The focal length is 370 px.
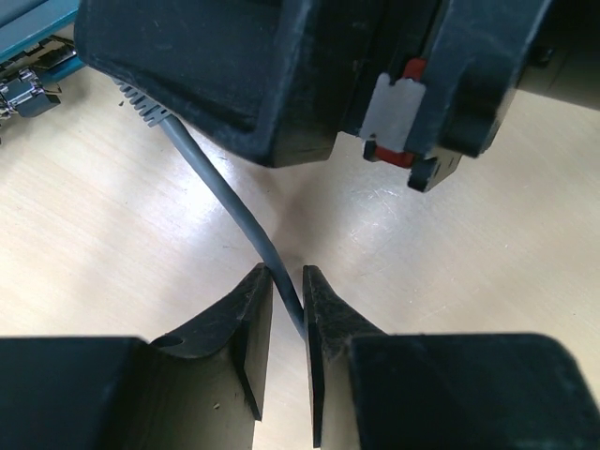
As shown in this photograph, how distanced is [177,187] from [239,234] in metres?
0.031

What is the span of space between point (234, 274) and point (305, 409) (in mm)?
81

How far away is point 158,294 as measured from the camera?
0.163m

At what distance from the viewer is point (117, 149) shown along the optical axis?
0.469 ft

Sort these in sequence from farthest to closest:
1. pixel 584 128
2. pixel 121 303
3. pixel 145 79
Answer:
pixel 121 303 > pixel 584 128 > pixel 145 79

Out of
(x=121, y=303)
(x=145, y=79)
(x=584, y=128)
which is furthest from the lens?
(x=121, y=303)

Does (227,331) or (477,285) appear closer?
(227,331)

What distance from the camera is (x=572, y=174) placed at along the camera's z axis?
144mm

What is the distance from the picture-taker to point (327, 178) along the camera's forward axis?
14.6 cm

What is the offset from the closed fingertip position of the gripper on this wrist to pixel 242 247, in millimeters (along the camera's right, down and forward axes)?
(-20, -9, 6)

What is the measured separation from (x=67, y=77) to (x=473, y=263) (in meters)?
0.177

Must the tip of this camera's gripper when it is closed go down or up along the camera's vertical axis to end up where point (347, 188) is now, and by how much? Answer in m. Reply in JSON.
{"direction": "up", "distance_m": 0.033}

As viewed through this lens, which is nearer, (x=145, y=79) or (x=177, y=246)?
(x=145, y=79)

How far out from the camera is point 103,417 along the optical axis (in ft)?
0.102

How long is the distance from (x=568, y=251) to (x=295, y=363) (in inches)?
5.10

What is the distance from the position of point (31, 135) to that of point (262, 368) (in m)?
0.126

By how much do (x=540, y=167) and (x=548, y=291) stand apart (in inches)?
2.21

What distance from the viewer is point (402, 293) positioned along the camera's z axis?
0.161 metres

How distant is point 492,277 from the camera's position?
6.22 inches

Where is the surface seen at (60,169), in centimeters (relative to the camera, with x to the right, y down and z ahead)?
(-9.7, -2.4, 14.5)

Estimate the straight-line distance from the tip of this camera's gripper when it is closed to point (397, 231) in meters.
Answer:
0.048

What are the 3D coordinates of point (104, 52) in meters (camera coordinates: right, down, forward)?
(-0.045, -0.041, 0.083)

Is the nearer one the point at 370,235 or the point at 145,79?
the point at 145,79

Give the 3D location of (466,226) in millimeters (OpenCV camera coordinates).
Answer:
(68, -2, 151)

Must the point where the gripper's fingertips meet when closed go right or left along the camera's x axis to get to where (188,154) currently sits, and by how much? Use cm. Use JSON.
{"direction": "left", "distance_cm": 3.3}

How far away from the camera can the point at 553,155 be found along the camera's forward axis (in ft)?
0.465

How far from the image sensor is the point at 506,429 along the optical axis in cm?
2.9
